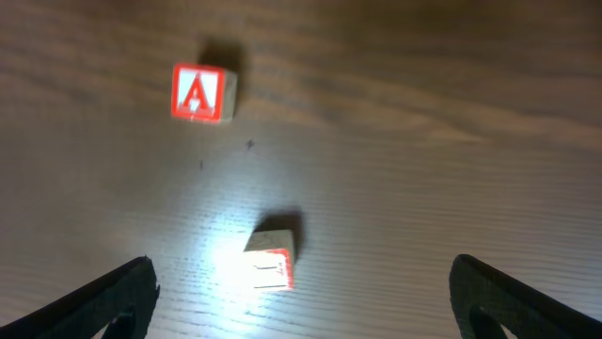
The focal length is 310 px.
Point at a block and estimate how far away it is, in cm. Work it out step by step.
Position in the image: (203, 86)
Edge pixels: (201, 121), (206, 65)
Apparent size = sqrt((206 - 201)^2 + (121 - 65)^2) = 56 px
Actual size ≈ 3.1 cm
Distance = focal length * actual size / apparent size = 310 * 3.1 / 56 = 17.2 cm
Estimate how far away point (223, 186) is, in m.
0.22
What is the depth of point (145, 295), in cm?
9.0
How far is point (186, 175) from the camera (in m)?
0.22
